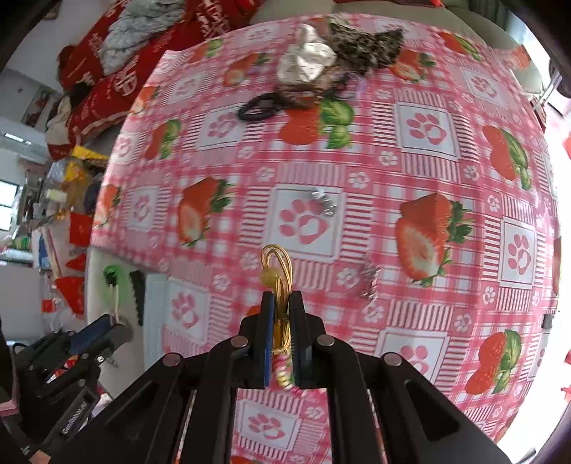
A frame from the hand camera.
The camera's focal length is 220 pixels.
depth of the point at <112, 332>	0.132 m
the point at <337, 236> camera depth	0.198 m
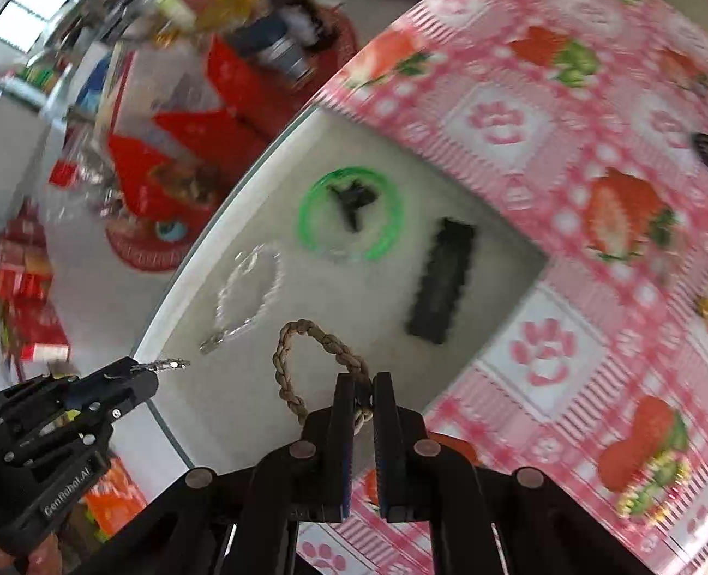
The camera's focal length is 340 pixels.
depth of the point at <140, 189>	0.392 m
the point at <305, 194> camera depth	0.260 m
